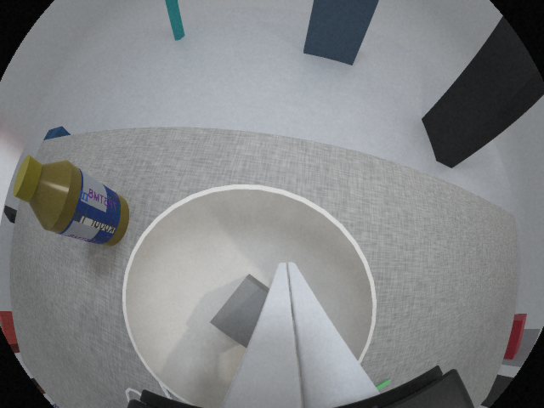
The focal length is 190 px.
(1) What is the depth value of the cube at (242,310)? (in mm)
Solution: 98 mm.
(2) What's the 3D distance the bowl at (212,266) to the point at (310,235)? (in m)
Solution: 0.081 m.
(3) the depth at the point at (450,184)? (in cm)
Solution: 19.2 cm.
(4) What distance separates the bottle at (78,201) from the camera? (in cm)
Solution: 8.2 cm.
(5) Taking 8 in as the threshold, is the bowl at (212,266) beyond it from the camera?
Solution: No.
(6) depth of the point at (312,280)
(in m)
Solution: 0.134 m.
